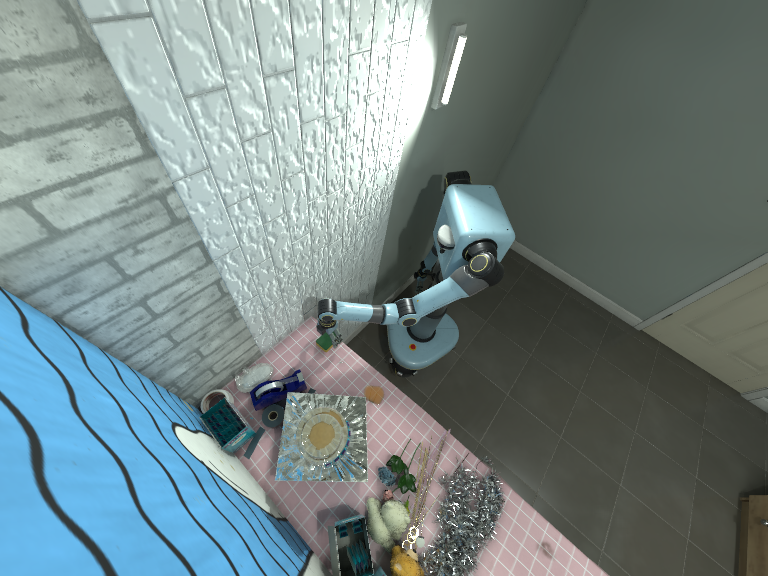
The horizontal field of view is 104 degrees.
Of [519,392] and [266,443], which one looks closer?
[266,443]

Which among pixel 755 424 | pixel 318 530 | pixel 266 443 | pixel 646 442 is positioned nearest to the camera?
pixel 318 530

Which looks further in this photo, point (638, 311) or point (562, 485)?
point (638, 311)

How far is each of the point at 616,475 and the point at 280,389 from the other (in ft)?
7.08

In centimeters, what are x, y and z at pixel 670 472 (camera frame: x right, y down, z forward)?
(185.7, 119.6, 194.3)

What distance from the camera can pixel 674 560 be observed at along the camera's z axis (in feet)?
5.51

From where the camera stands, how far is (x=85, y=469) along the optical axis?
303mm

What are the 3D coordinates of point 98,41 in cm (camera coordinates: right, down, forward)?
(-36.8, -31.7, 38.6)

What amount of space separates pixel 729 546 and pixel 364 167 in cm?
293.0

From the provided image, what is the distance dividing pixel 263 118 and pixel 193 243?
0.32 metres

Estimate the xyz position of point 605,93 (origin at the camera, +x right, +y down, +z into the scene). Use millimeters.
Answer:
(1367, -1200, 1850)

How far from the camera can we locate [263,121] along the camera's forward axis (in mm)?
625

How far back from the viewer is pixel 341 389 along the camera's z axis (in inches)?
48.13

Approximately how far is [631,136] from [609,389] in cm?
173.9

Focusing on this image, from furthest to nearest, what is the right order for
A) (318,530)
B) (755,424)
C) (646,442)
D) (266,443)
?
(755,424)
(646,442)
(266,443)
(318,530)

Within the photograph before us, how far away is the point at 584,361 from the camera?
232.1 cm

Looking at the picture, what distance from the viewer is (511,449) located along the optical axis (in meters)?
1.89

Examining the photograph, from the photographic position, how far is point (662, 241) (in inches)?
82.68

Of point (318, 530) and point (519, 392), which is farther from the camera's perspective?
point (519, 392)

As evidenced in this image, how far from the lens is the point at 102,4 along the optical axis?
0.37m

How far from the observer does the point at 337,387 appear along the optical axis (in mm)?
1225

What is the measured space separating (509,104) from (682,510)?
265.5 centimetres

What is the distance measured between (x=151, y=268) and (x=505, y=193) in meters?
2.67
